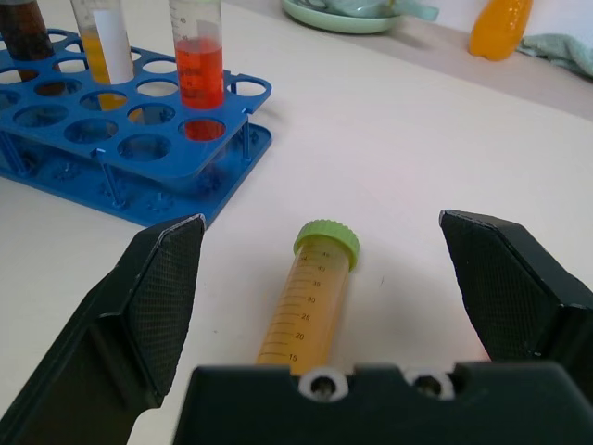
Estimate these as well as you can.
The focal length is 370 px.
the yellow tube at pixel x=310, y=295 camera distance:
0.169 m.
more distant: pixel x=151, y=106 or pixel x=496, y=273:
Pixel x=151, y=106.
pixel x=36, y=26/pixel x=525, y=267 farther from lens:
Pixel x=36, y=26.
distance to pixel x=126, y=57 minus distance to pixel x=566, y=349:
0.177 m.
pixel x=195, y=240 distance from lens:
0.097 m.
